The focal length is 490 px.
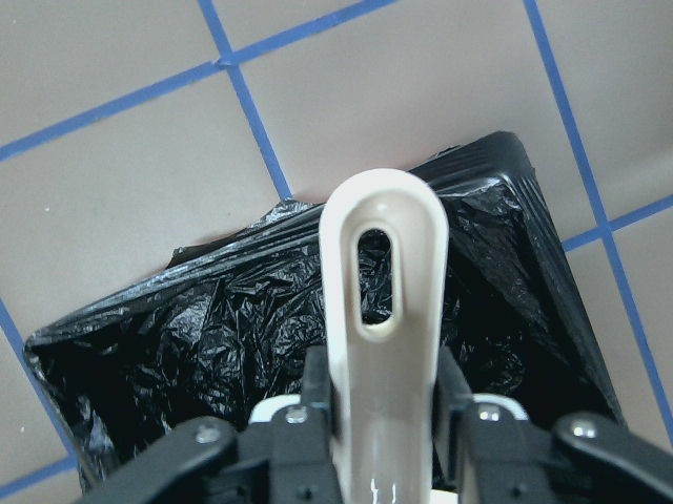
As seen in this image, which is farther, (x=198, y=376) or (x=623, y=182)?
(x=623, y=182)

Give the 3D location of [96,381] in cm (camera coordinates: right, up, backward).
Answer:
(-17.8, -9.4, -35.1)

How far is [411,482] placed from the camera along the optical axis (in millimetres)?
165

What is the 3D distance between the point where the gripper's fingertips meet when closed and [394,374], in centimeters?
0.6

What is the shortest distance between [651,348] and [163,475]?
1.522 feet

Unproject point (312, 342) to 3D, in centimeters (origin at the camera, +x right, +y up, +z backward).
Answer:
(-2.3, -6.6, -35.4)

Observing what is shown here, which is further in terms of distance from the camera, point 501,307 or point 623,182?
point 623,182

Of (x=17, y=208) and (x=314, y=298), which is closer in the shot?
(x=314, y=298)

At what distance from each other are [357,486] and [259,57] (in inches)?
12.63

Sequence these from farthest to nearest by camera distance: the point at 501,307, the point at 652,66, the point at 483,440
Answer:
the point at 652,66
the point at 501,307
the point at 483,440

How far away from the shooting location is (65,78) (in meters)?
0.370

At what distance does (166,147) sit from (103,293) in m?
0.126

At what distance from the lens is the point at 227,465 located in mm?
101

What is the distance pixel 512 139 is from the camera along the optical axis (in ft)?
1.032

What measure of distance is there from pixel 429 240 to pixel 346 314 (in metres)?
0.033

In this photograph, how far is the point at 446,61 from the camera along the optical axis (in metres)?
0.393

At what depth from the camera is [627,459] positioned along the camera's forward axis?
93 mm

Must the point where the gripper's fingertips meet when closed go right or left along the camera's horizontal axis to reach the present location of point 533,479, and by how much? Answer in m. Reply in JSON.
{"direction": "right", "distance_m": 0.019}

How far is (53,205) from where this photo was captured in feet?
1.245

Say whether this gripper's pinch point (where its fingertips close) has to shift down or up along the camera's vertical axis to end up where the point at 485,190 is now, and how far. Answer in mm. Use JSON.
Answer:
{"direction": "up", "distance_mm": 77}

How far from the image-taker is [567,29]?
15.68 inches

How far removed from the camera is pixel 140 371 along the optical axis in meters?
0.352

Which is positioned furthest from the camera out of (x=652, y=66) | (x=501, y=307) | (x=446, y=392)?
(x=652, y=66)

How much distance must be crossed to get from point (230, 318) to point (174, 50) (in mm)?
208

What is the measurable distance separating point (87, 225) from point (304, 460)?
14.10 inches

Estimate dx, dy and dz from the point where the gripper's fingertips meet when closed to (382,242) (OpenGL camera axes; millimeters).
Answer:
(14, 45, -185)

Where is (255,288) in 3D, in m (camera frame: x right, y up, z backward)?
(-0.064, -0.027, -0.351)
